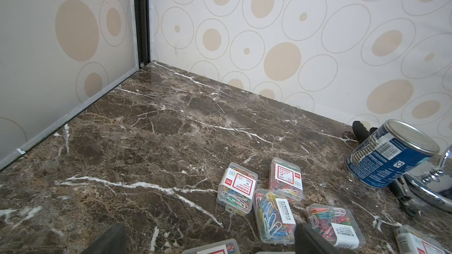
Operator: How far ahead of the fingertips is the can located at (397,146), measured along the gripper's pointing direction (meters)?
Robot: 0.205 m in the pointing direction.
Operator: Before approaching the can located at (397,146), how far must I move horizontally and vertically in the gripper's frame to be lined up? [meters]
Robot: Go 0.346 m to the right and 0.066 m down.
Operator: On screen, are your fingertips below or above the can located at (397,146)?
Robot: The fingertips appear below the can located at (397,146) in the shot.
